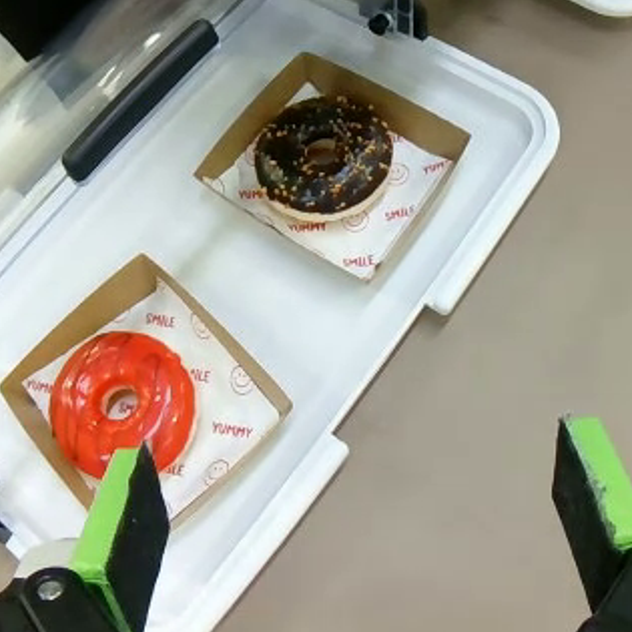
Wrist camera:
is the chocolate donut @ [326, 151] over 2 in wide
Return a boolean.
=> True
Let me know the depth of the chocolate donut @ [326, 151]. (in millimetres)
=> 486 mm.
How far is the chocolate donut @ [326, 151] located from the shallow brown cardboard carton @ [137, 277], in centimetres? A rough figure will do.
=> 15 cm.
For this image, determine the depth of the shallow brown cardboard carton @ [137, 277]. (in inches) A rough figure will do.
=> 18 in.
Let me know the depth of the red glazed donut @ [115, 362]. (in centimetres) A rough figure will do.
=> 42 cm.
